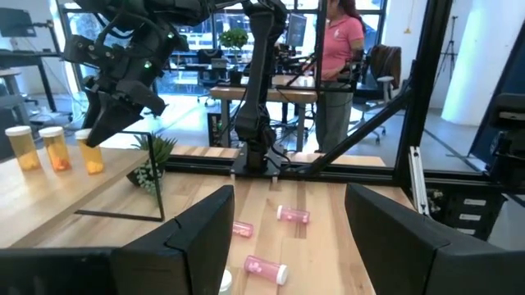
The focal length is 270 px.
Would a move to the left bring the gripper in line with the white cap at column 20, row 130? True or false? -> True.
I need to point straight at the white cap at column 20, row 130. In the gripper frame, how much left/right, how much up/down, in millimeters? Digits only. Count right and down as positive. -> [-351, 44]
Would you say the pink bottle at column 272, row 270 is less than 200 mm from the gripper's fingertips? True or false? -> False.
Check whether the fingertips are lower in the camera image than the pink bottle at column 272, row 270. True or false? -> False.
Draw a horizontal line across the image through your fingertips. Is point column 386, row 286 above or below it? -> Below.
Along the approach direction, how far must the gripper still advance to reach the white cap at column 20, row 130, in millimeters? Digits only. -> 255
